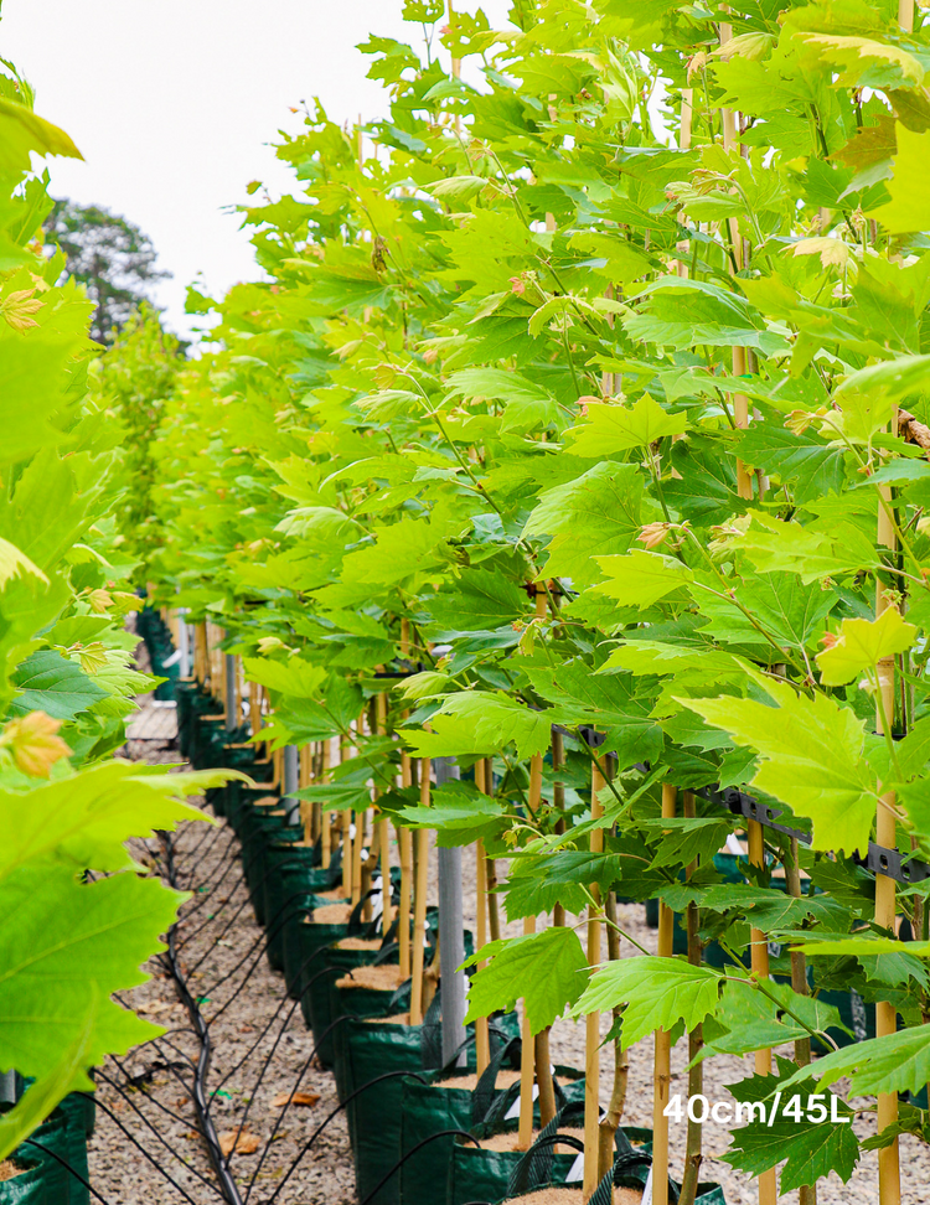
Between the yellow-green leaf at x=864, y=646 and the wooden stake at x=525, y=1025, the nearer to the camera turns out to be the yellow-green leaf.
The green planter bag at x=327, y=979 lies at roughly 4.52 meters from the camera.
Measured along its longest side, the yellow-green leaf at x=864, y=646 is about 0.11 meters.
